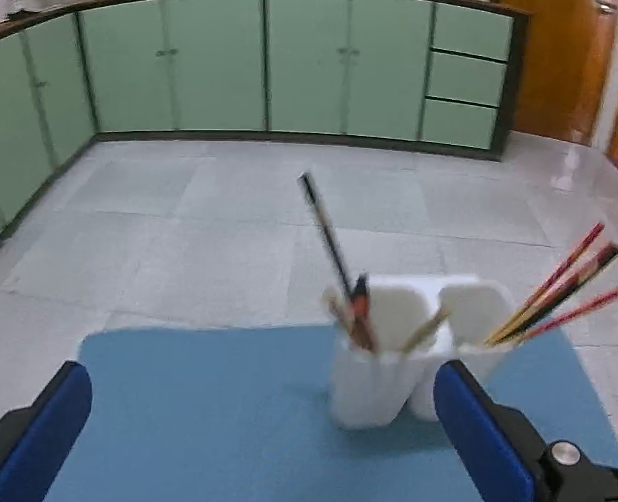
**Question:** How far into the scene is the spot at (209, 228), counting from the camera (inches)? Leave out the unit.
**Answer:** 57.0

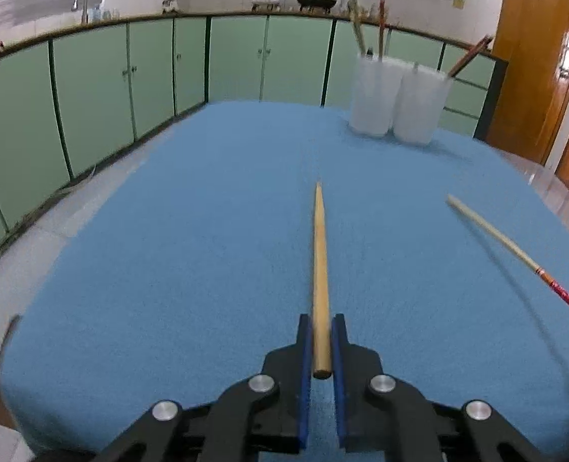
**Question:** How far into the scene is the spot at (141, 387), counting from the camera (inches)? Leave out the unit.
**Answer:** 5.6

